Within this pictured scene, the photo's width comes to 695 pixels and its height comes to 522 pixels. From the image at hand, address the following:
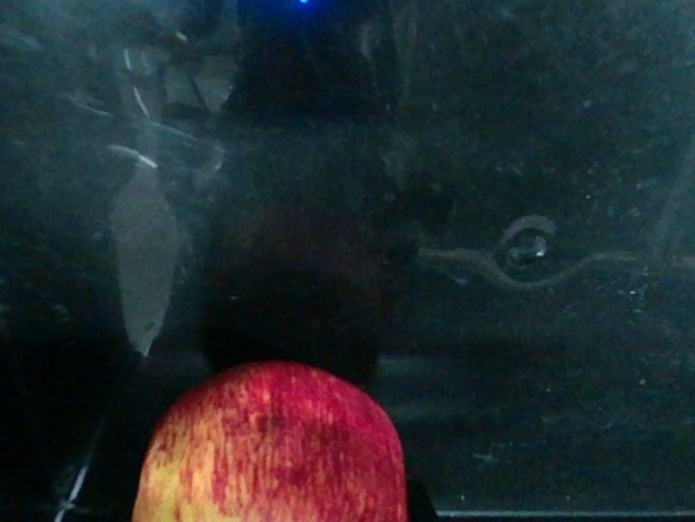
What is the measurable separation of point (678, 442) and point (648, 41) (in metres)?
0.131

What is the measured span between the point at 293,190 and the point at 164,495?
0.077 m

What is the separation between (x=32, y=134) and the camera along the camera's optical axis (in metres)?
0.144

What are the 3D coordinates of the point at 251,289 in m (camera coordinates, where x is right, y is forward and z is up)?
(-0.027, 0.168, -0.008)

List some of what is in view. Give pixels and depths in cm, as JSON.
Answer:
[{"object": "apple", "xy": [273, 500], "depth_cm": 11.6}]

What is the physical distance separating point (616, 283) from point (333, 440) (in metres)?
0.092

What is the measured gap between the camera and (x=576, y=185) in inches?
6.09

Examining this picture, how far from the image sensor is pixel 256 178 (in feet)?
0.499

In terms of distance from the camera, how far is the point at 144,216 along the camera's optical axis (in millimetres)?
156

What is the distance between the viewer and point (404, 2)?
0.133 meters

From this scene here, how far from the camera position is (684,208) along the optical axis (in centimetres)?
15.7

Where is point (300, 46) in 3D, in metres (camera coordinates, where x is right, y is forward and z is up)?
(-0.011, 0.137, 0.048)

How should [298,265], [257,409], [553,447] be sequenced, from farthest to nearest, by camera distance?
[553,447] → [298,265] → [257,409]

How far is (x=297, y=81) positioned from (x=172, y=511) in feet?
0.315

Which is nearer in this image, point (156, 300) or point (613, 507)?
point (156, 300)

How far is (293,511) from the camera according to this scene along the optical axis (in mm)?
116

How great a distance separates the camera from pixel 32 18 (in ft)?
0.430

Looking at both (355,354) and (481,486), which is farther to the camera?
(481,486)
